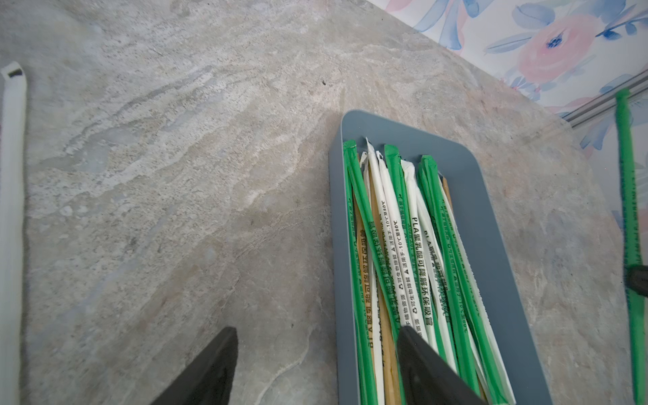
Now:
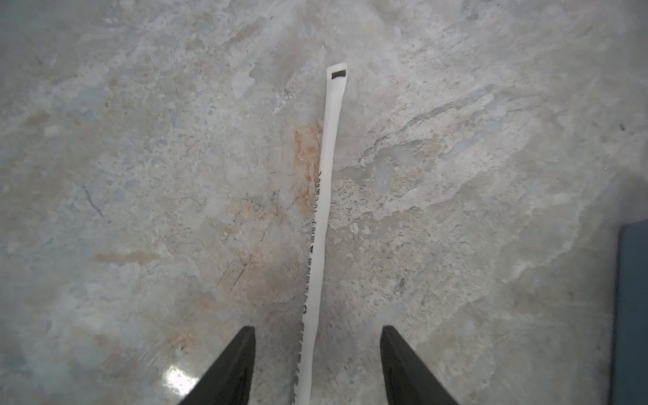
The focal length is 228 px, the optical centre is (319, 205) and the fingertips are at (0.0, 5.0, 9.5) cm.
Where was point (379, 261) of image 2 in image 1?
[103, 231]
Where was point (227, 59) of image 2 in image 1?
out of view
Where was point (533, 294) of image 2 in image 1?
[266, 211]
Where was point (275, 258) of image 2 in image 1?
out of view
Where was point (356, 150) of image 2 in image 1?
[58, 141]
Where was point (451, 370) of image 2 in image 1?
[196, 292]
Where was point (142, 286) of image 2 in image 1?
out of view
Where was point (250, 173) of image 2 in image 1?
out of view
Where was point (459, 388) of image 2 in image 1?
[206, 302]
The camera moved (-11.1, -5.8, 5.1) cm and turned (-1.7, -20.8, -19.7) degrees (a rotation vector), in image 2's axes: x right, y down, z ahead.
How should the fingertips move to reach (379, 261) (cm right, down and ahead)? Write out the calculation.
In image 1: (103, 231)
Lens distortion: small
Without the rotation = (103, 231) rotated by (1.7, 20.8, 19.7) degrees = (226, 173)
Parallax in x = 226 - 379 = -153 px
Pixels from centre = 226 - 319 = -93 px
Depth = (focal length * move right - pixels from centre * move ahead) / parallax = (228 * (-11.1) - (-93) * 5.1) / (-153) = (-2530.8 - (-474.3)) / (-153) = -2056.5 / (-153) = 13.4 cm
Right of the camera: about 3.6 cm
Down from the camera: about 3.1 cm
From the fingertips = (right, down, depth) - fingertips = (3.6, 3.1, 13.4) - (0.0, 5.0, 9.5) = (3.6, -1.9, 3.9) cm
Is that point where the fingertips would close? no
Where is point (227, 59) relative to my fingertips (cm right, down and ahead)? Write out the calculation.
In image 1: out of view, so can't triangulate
Depth by eye: about 14.9 cm
Right of the camera: about -6.0 cm
Down from the camera: about -9.0 cm
From the fingertips = (right, down, depth) - fingertips = (-6.0, -9.0, 14.9) - (0.0, 5.0, 9.5) = (-6.0, -14.0, 5.4) cm
Is that point where the fingertips would close? no
